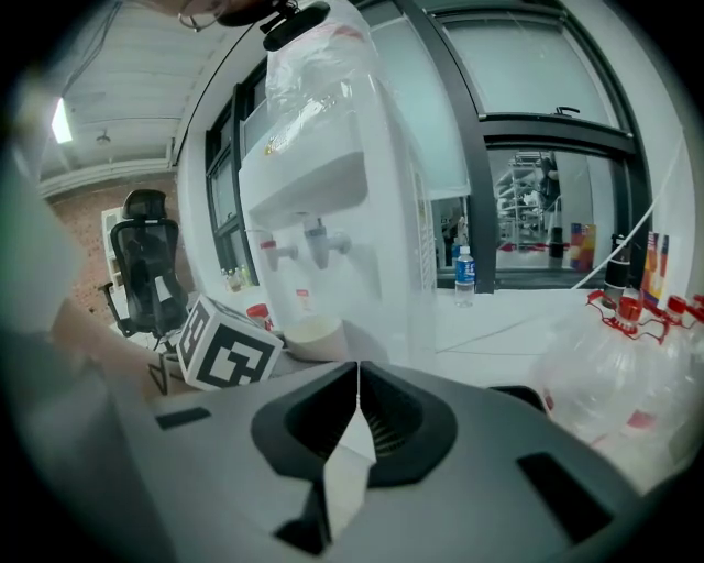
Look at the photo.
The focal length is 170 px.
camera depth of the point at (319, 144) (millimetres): 146
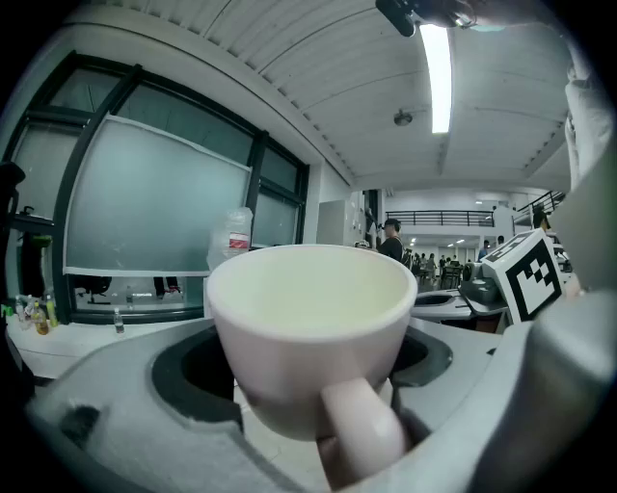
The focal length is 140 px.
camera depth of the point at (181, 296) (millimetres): 1060
